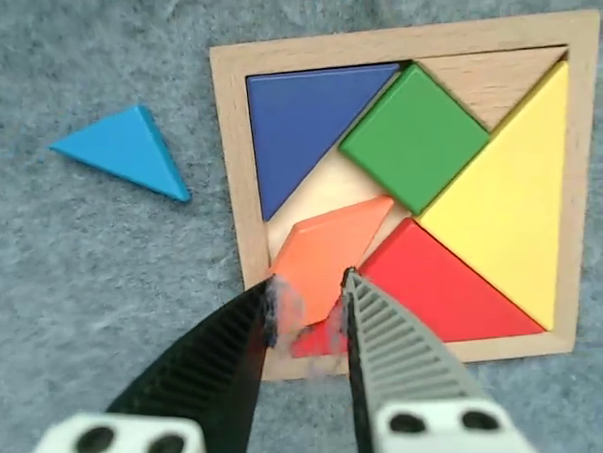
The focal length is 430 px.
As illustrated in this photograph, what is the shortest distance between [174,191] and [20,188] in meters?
0.058

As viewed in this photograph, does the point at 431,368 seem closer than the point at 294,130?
Yes

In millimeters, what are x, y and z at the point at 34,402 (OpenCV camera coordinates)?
(-110, 72, 177)

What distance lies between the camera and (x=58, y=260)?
0.527ft

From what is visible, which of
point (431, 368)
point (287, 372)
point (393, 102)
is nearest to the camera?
point (431, 368)

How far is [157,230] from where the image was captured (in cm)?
15.8

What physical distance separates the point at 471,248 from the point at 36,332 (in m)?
0.167

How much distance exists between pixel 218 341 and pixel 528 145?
11.6 centimetres

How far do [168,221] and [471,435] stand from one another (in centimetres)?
12.1

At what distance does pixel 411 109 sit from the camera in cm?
13.8

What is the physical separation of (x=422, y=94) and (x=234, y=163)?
0.211 ft

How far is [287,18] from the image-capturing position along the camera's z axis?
14.0 cm

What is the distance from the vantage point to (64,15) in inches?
5.46

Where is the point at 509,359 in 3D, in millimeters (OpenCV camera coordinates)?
(84, 53, 175)

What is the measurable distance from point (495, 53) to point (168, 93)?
10.6 cm

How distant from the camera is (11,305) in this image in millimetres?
165

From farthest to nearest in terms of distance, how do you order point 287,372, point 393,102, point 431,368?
point 287,372 > point 393,102 > point 431,368

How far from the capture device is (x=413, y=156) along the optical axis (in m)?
0.142

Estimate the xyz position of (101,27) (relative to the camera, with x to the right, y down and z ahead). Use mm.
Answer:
(-64, -64, 140)

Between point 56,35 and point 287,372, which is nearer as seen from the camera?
point 56,35

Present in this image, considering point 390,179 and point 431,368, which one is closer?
point 431,368

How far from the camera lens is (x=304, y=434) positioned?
0.183 metres

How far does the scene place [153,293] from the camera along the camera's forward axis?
165mm
